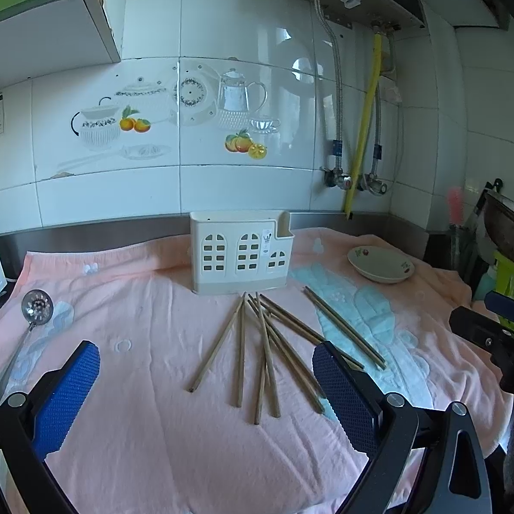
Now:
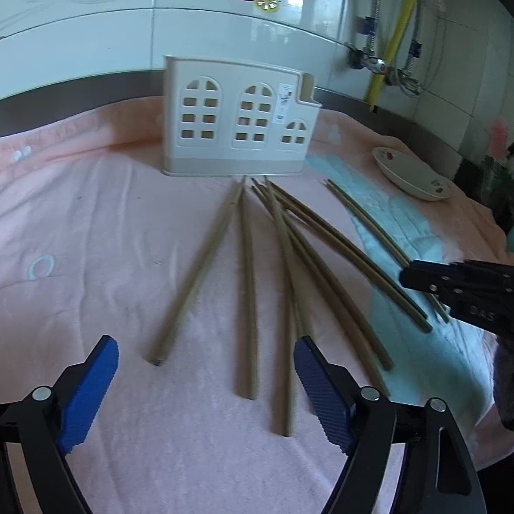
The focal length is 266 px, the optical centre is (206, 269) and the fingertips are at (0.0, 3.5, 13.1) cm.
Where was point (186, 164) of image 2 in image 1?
[207, 286]
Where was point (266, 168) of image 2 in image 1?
[260, 285]
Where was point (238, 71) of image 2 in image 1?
[235, 226]
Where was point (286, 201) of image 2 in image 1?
[270, 307]
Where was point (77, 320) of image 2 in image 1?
[149, 373]
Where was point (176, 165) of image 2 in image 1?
[201, 287]
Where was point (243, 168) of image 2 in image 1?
[244, 287]
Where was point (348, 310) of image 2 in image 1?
[301, 369]
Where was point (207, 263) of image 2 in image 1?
[219, 345]
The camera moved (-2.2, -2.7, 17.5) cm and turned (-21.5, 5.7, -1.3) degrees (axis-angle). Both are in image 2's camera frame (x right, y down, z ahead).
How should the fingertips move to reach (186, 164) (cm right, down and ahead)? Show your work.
Match in image 1: (207, 286)
Lens distortion: too large to triangulate
Depth by eye ≈ 29.2 cm
Right of the camera ≈ -2.4 cm
Down from the camera ≈ -12.3 cm
Offset = (right, down, depth) - fingertips = (-2.4, -12.3, 29.2) - (0.0, 3.5, 13.1) = (-2.4, -15.8, 16.1) cm
Is that point where the fingertips would close? no
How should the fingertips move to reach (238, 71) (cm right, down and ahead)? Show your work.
Match in image 1: (235, 226)
Lens distortion: too large to triangulate
Depth by eye ≈ 21.3 cm
Right of the camera ≈ 3.3 cm
Down from the camera ≈ -20.0 cm
Offset = (right, down, depth) - fingertips = (3.3, -20.0, 21.3) - (0.0, 3.5, 13.1) = (3.3, -23.5, 8.2) cm
Is that point where the fingertips would close? no
